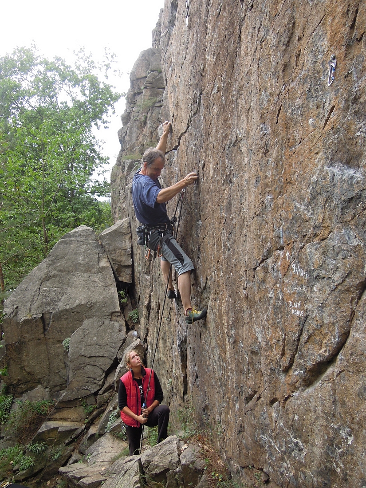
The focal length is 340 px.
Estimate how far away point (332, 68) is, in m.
2.26
